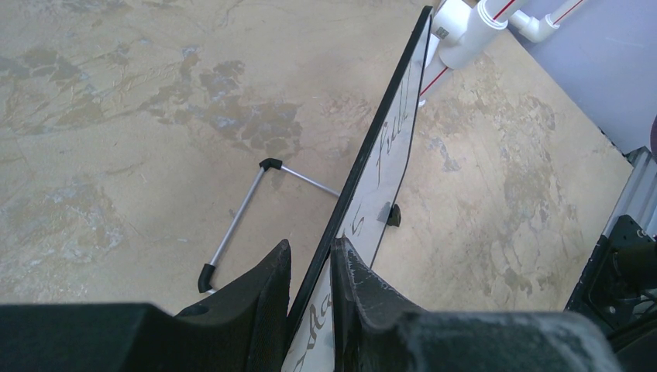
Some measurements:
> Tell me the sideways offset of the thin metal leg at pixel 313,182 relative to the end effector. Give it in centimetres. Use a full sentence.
Compared with the fingertips, the thin metal leg at pixel 313,182 sits off to the side by 1.5 cm left.
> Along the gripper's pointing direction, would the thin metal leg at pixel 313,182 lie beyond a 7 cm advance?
yes
